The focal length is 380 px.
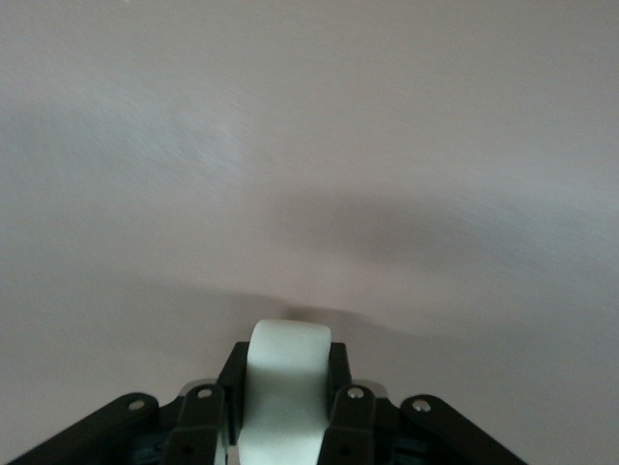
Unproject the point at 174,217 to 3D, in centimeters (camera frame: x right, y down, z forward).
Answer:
(-6.6, -0.9, 17.9)

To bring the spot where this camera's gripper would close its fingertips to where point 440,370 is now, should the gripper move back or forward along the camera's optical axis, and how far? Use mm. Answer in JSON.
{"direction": "forward", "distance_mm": 23}

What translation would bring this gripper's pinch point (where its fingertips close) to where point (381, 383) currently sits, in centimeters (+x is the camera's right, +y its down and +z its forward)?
(4.5, 1.1, 2.4)

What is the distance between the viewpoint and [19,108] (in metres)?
0.173

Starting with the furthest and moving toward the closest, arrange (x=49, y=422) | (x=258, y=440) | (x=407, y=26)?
1. (x=49, y=422)
2. (x=407, y=26)
3. (x=258, y=440)

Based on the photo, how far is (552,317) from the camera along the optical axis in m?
0.182

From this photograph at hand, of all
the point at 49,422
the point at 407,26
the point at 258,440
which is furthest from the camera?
the point at 49,422

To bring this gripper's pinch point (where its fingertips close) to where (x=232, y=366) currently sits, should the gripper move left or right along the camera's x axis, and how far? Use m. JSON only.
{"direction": "left", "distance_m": 0.019}

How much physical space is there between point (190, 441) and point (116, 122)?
0.146 metres

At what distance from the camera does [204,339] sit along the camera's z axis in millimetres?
187

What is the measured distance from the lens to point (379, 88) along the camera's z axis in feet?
0.556

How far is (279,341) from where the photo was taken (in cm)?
14.1

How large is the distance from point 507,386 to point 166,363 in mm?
172

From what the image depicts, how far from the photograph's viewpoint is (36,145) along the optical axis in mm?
175

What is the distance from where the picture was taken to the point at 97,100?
0.172m

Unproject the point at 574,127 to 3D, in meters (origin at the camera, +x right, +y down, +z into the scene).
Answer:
(0.120, -0.050, 0.170)

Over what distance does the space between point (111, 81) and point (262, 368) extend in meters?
0.144

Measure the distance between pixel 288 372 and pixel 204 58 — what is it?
14.0 centimetres

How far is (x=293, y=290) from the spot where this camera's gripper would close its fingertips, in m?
0.041

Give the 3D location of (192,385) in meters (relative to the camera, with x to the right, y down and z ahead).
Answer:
(-0.039, 0.049, 0.123)

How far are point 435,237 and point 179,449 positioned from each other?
13.7 centimetres

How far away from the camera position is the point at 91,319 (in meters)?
0.186

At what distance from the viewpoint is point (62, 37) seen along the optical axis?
0.552ft

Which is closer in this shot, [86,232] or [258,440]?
[258,440]

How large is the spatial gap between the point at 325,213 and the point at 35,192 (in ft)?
0.457

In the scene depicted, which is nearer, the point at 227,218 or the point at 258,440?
the point at 258,440
